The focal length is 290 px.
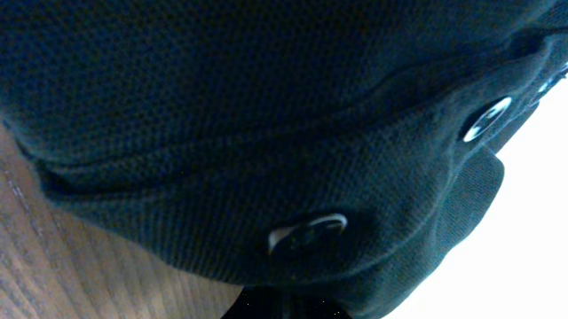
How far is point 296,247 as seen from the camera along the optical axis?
7.0 centimetres

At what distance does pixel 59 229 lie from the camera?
0.077m

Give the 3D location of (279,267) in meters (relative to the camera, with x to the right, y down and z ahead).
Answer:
(-0.002, 0.027, 0.072)

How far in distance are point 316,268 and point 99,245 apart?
0.213ft

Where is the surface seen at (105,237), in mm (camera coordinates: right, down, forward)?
(-54, 23, 86)

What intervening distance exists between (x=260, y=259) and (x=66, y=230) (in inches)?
2.14

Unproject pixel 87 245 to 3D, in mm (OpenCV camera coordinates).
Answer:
(-58, 25, 83)

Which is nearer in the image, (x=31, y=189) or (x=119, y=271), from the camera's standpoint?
(x=31, y=189)

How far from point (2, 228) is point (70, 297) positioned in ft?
0.096

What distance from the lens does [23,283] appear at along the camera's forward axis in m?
0.075

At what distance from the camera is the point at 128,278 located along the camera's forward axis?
9.6 cm

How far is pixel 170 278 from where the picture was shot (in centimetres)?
10.8

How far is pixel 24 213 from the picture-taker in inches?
2.76

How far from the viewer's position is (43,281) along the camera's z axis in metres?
0.078

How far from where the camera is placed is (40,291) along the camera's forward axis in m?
0.078

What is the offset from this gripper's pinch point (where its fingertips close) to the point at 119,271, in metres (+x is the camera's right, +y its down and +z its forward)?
(-0.053, 0.003, -0.002)

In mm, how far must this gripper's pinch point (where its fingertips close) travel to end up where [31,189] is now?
71

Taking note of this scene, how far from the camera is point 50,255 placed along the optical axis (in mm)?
77

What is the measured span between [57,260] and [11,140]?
3.5 centimetres
